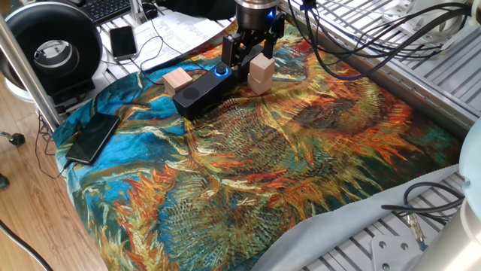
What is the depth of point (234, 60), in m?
0.681
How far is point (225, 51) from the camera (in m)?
0.658
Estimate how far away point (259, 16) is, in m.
0.609
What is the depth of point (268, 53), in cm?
75.1
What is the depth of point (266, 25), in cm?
62.9
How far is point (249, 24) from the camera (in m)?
0.624
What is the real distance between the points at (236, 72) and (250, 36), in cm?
8.2
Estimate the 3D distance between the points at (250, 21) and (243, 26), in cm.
2.0
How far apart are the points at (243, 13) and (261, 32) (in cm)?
7.1
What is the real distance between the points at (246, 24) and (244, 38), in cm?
3.0
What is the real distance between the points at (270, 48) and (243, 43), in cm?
9.3
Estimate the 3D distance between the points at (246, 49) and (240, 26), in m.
0.046
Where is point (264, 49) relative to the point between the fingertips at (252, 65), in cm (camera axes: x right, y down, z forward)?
2.8, -3.6, 0.9
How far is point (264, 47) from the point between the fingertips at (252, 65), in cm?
4.8
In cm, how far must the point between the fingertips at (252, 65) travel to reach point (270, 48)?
5.1
